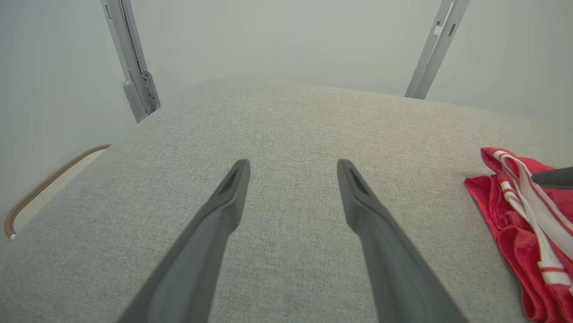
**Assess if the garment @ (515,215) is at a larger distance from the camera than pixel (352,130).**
No.

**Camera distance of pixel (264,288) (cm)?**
16.5 centimetres.

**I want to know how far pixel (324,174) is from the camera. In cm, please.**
24.9 centimetres.

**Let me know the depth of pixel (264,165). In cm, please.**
25.5 centimetres.

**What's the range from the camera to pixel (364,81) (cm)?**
75.5 centimetres.

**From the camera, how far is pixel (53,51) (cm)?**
45.4 centimetres.

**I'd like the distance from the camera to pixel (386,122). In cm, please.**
34.6 centimetres.

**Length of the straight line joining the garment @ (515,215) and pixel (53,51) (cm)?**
82.6 centimetres.

